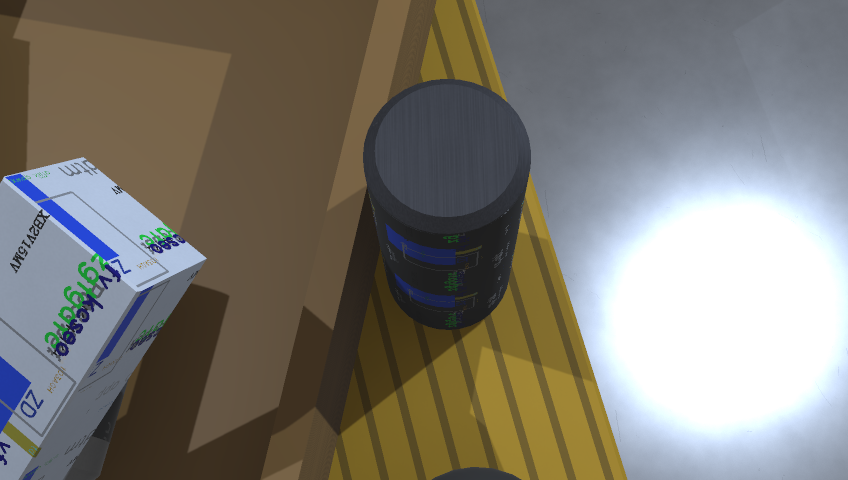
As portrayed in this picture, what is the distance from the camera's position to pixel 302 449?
1.139 ft

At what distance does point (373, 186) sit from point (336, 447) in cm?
14.8

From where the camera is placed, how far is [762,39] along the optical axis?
128.4cm

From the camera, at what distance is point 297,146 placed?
0.46 meters

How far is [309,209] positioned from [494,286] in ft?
0.34

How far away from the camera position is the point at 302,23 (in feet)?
1.58

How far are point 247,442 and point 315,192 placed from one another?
0.11 m

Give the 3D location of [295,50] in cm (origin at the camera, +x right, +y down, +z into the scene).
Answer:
(-6.0, -8.9, 47.7)

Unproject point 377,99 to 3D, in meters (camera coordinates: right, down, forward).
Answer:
(-0.018, -0.054, 0.389)

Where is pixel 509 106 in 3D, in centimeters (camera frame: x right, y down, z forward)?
(2.7, -4.3, 32.5)

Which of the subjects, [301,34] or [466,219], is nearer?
[466,219]

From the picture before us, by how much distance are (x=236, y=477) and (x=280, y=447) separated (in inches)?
3.06

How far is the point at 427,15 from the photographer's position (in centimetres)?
46.4

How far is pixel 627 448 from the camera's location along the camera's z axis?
112.7 cm

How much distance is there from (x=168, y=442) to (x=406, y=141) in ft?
0.60

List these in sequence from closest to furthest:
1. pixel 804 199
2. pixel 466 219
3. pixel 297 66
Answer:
1. pixel 466 219
2. pixel 297 66
3. pixel 804 199

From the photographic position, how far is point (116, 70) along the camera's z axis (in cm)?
47.6

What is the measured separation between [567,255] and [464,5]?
2.429ft

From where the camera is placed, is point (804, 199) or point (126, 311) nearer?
point (126, 311)

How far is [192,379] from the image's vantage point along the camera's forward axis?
0.43m

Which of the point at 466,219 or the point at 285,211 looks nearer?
the point at 466,219

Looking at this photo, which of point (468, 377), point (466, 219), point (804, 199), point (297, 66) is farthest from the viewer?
point (804, 199)

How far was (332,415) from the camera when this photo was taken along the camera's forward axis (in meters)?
0.40
